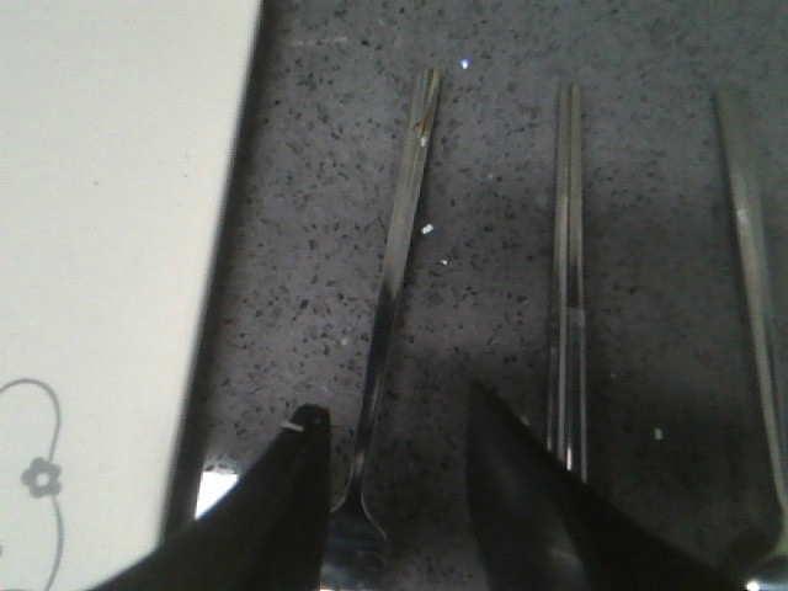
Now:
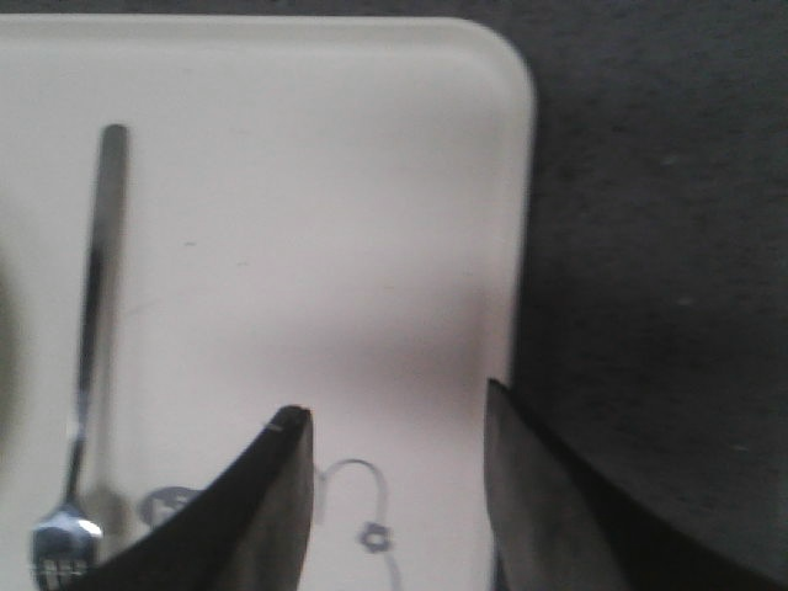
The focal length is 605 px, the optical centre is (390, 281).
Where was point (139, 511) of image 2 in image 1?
out of view
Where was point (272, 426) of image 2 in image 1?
on the gripper
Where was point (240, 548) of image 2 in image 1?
on the gripper
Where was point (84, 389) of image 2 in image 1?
out of view
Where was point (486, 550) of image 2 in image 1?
[164, 496]
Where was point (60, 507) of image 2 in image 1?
out of view
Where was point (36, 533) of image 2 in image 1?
out of view
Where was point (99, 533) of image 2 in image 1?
out of view
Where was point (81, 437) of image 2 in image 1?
out of view
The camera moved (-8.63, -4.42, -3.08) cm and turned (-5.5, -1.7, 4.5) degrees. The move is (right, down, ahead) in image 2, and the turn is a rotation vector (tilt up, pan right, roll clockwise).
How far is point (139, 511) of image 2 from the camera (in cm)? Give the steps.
In image 1: out of view, so can't triangulate
Depth ≈ 22.1 cm
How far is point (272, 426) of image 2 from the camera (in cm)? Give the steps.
In image 1: it moves with the camera, so can't triangulate
Depth ≈ 10.3 cm
